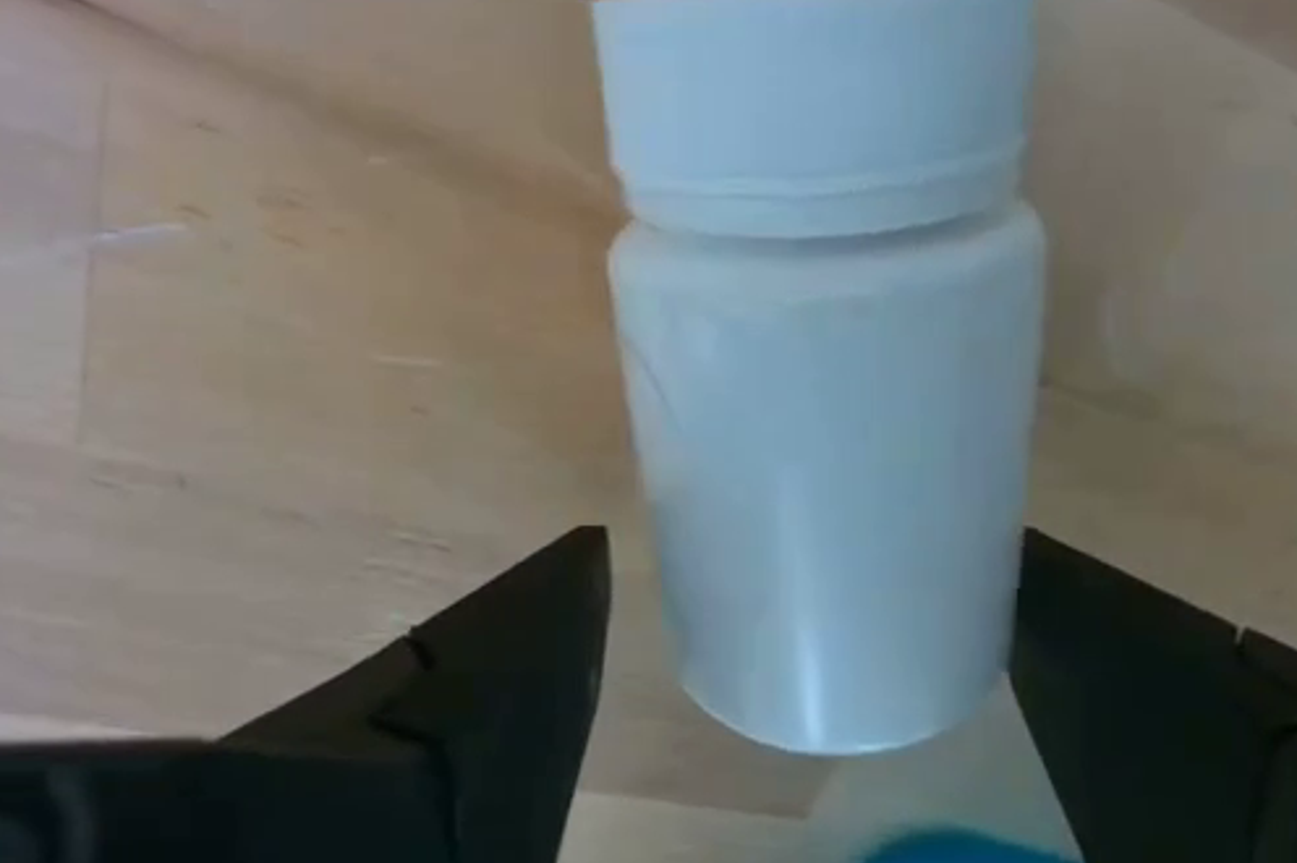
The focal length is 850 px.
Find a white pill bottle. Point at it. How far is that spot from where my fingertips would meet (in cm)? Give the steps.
Where the fingertips would meet: pixel (821, 570), depth ~ 10.9 cm
White pill bottle: pixel (830, 247), depth ~ 6.7 cm
Ahead = object depth - fingertip depth = 6.7 - 10.9 = -4.2 cm
Right of the fingertips ~ -0.3 cm
Down from the fingertips ~ -3.2 cm
Total distance = sqrt(ahead**2 + right**2 + down**2) = sqrt((-4.2)**2 + (-0.3)**2 + (-3.2)**2) = 5.3 cm
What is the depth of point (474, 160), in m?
0.09
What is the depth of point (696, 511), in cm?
8.0
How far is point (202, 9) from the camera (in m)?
0.08
